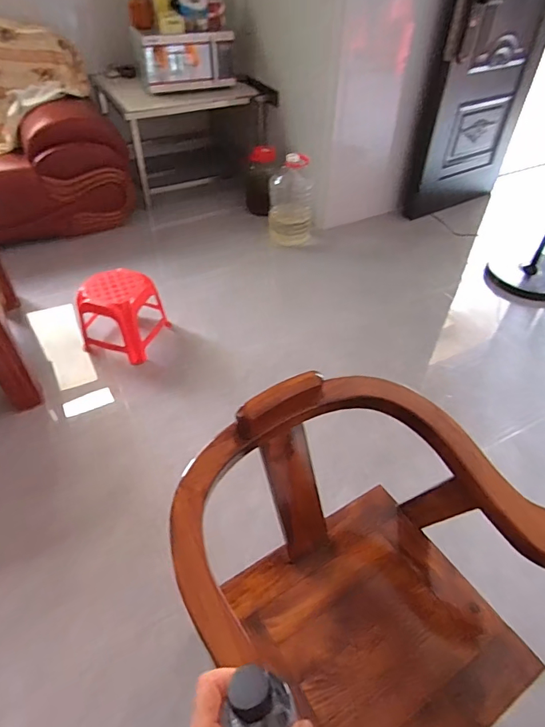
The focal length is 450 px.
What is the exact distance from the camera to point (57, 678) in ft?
3.729

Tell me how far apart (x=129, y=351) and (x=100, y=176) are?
1132 mm

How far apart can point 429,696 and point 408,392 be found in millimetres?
533

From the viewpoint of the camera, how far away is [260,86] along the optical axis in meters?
2.508

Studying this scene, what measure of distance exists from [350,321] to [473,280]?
1.178 meters

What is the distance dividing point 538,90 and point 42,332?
2.691 meters

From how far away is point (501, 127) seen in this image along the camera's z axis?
2.365 metres

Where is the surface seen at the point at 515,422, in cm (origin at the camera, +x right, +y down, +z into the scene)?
(87.2, 21.2, 162.9)

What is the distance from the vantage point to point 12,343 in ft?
4.914

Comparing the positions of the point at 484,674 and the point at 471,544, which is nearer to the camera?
the point at 484,674

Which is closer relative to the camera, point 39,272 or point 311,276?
point 311,276

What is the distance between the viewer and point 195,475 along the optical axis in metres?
0.706

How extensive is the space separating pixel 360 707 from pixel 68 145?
2443mm

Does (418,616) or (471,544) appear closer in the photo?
(418,616)

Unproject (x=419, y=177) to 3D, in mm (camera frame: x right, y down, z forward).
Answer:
(807, -1019, 2499)

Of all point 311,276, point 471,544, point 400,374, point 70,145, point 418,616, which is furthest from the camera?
point 70,145

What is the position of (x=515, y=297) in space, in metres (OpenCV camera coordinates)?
(1.187, -0.320, 2.220)

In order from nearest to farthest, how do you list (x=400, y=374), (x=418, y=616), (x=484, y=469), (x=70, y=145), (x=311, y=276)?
(x=484, y=469), (x=418, y=616), (x=400, y=374), (x=311, y=276), (x=70, y=145)

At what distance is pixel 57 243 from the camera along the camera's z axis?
236.2 cm

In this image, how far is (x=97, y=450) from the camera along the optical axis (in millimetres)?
1574

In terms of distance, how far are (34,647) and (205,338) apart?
1.171 metres

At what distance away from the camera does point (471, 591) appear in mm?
876

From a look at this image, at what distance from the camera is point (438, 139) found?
2341 millimetres
